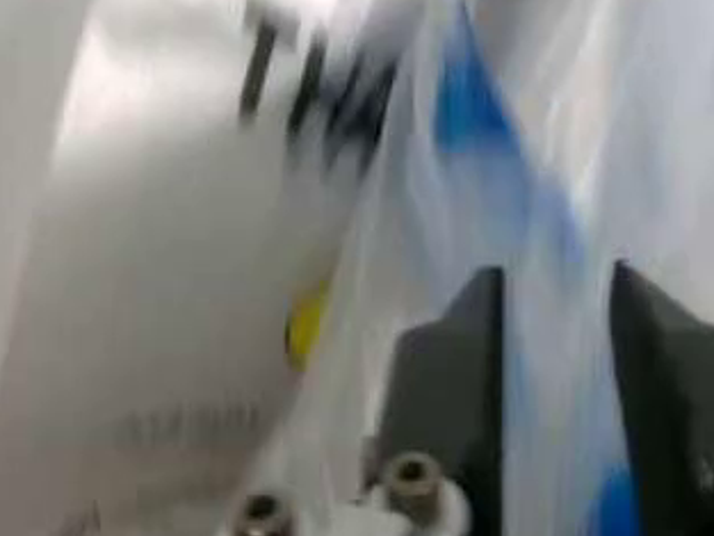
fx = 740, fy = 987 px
[request] Tell me the distance from the viewpoint to the point at [185, 432].
[reply] Roughly 0.315 m.
[request] Check: the point at [19, 30] nearer than 0.59 m to camera?
[reply] Yes
[request] Give the depth of the point at [183, 58] relative to the camera.
[reply] Roughly 0.261 m.
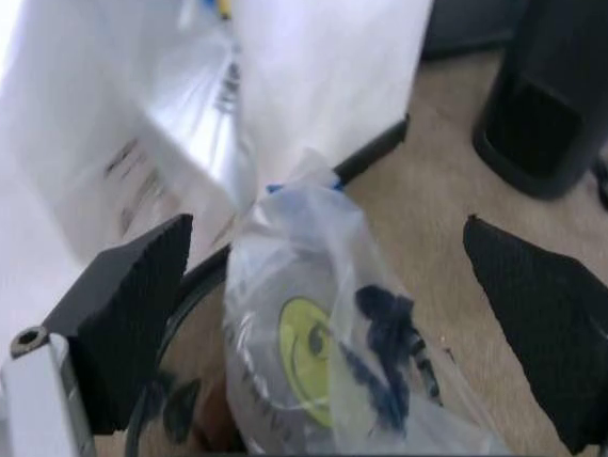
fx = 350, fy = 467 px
[request] Tell me the distance from the viewpoint to the point at [529, 447].
[reply] Roughly 0.520 m.
[request] Check: the point at [121, 50] nearer than 0.57 m to camera?
[reply] Yes
[request] Give the depth of the point at [281, 80] relative to the camera.
[reply] Roughly 0.466 m.
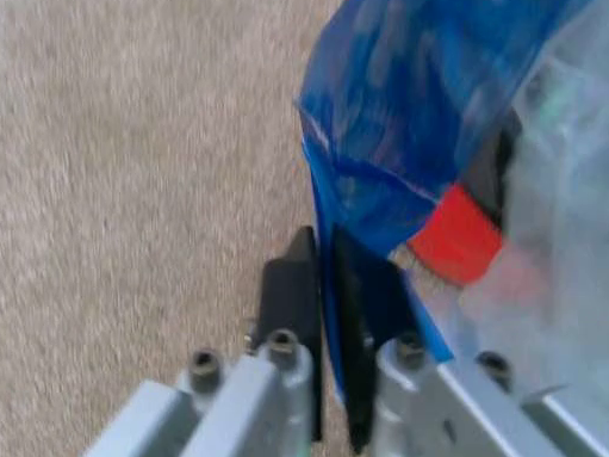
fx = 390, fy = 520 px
[request] Tell me the distance from the viewpoint to the point at [149, 42].
[reply] Roughly 0.350 m.
[request] Check: the point at [116, 217] nearer than 0.2 m to camera?
[reply] No
[request] Give the depth of the point at [49, 273] relative to the camera.
[reply] Roughly 0.316 m.
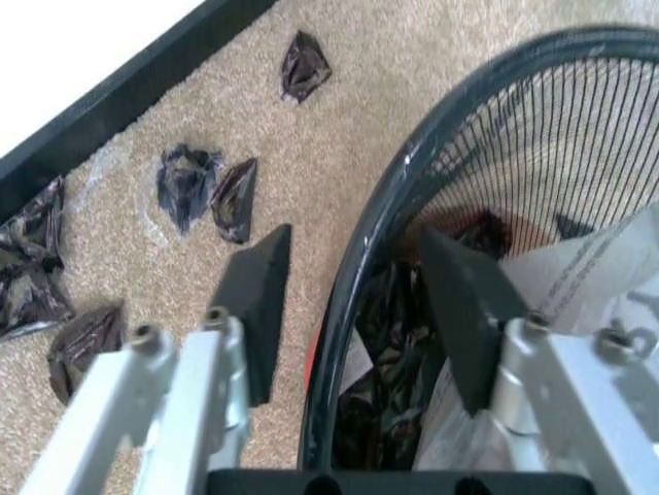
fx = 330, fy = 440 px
[request] Tell me the distance from the viewpoint to the point at [91, 170].
[reply] Roughly 0.325 m.
[request] Check: the point at [87, 264] nearer than 0.53 m to camera?
[reply] Yes
[request] Give the depth of the point at [440, 79] relative to the camera.
[reply] Roughly 0.413 m.
